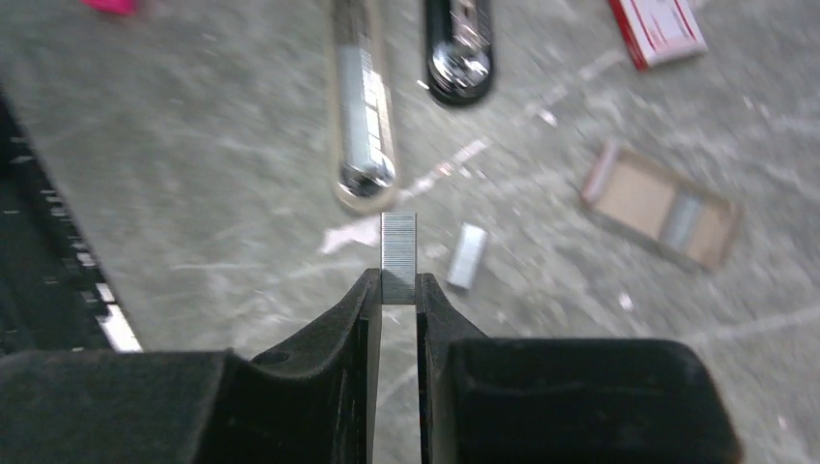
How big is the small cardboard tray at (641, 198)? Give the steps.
Physical size: about 8.9 cm
Opposite edges: (590, 172), (730, 245)
Size in pixels = sqrt((730 - 590)^2 + (245 - 172)^2) = 158 px
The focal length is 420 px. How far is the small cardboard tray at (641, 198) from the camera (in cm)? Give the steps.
Distance from the camera = focal length * physical size / size in pixels = 420 * 8.9 / 158 = 23.7 cm
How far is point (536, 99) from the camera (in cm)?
24.7
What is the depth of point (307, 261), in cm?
22.7
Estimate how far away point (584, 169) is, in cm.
24.0
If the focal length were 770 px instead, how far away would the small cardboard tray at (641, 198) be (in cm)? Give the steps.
Distance from the camera = focal length * physical size / size in pixels = 770 * 8.9 / 158 = 43.4 cm
